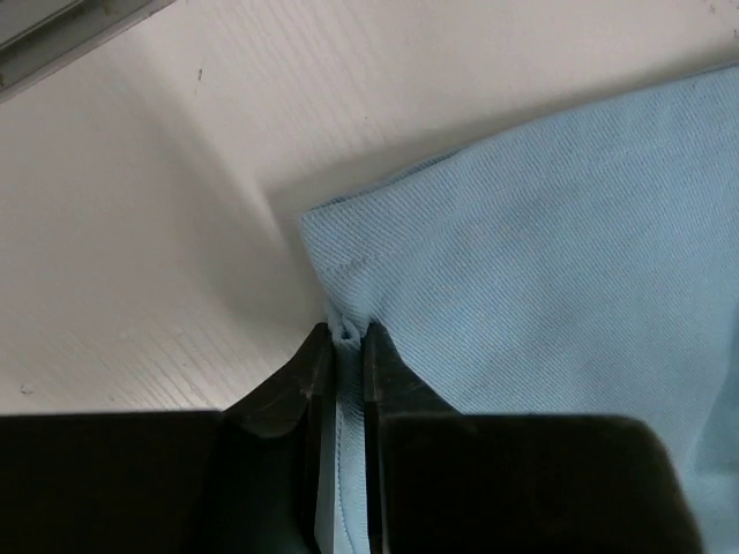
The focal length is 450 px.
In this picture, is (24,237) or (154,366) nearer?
(24,237)

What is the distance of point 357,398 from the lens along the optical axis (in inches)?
5.46

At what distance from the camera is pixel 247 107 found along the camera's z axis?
0.127 meters

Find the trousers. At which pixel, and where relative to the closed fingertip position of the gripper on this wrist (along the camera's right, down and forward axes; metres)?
(554,254), offset (0.070, -0.026, 0.009)

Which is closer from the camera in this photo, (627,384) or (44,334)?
(44,334)

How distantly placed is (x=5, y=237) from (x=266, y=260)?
0.069m

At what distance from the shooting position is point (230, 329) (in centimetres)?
14.6

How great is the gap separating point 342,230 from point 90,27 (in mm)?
81

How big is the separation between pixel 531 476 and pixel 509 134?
131 millimetres

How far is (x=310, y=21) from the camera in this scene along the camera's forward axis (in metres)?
0.124

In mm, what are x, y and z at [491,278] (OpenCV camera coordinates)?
(40, -2, 154)

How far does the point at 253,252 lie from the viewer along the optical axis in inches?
5.52

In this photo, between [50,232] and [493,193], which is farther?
[493,193]

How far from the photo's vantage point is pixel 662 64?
0.523 ft

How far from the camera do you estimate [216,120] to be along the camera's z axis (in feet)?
0.412

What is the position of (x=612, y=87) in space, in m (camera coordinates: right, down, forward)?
(0.084, -0.069, 0.157)

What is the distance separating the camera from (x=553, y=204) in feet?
0.502

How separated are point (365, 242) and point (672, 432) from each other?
0.169 m
